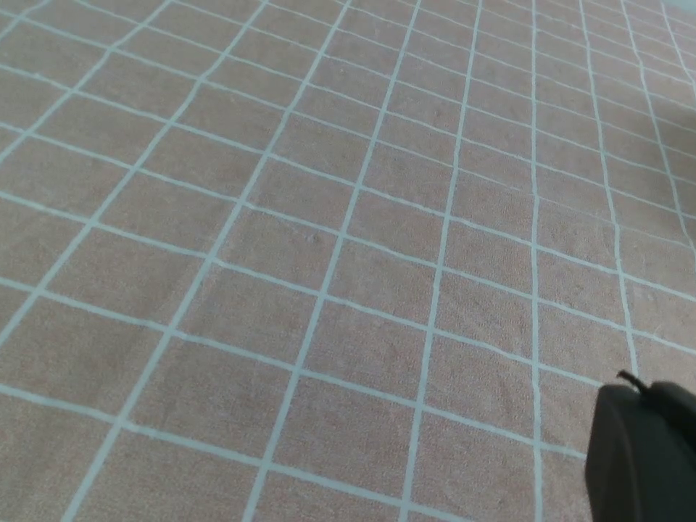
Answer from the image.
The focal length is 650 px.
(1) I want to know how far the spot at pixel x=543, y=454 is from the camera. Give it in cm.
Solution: 25.3 centimetres
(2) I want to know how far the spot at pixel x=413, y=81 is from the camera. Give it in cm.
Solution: 43.4 centimetres
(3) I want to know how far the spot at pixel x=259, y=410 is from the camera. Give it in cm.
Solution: 23.4 centimetres
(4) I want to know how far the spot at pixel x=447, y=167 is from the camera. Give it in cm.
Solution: 37.4 centimetres
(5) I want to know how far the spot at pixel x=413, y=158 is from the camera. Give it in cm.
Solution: 37.1 centimetres
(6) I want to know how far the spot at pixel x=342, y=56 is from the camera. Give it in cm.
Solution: 43.2 centimetres
